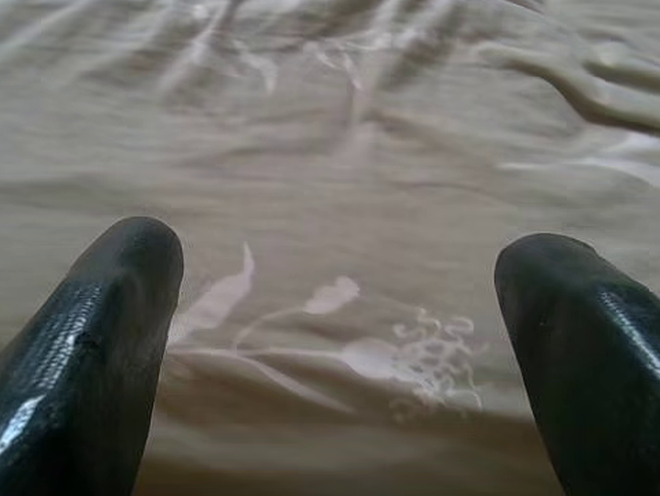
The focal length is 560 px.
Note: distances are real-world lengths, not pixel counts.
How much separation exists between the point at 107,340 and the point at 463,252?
0.877 ft

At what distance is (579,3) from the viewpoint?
40.5 cm

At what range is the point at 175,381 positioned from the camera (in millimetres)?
285

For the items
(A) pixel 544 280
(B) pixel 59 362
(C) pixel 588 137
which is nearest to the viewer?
(B) pixel 59 362

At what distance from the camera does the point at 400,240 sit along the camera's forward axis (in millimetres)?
316

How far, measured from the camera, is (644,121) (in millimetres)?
352

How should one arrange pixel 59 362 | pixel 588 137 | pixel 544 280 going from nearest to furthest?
pixel 59 362, pixel 544 280, pixel 588 137

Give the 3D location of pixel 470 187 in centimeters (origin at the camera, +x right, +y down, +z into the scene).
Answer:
(8.3, -3.7, 33.1)

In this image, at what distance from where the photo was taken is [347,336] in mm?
293

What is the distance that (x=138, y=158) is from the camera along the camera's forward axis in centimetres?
33.2

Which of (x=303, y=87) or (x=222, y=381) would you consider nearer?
(x=222, y=381)

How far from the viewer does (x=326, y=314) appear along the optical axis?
11.69 inches

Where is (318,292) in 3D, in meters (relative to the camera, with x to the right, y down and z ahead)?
(-0.007, 0.024, 0.301)

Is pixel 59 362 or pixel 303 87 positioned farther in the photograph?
pixel 303 87

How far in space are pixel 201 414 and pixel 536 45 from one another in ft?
1.05

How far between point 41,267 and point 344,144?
19.2 centimetres

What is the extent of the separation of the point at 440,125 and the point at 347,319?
141 millimetres

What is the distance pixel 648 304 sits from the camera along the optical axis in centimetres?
7.1

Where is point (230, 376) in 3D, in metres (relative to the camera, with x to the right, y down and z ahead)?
(-0.052, 0.066, 0.285)

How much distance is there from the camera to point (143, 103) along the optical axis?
0.35m

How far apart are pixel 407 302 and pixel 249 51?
20.1 centimetres

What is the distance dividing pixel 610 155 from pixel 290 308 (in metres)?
0.22

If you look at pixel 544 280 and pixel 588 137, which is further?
pixel 588 137
